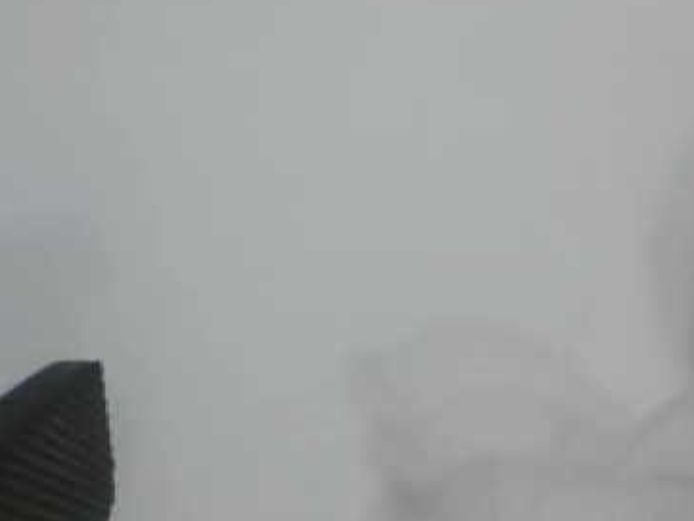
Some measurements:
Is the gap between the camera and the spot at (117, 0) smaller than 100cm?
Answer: yes
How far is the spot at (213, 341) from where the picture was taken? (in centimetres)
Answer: 35.5cm
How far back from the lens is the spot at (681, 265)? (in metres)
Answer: 0.343m
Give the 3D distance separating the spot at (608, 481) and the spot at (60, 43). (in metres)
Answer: 0.281m
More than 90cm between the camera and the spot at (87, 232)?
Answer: no
